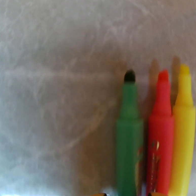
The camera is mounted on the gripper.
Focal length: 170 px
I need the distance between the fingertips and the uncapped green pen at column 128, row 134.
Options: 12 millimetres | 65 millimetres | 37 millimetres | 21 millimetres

37 millimetres

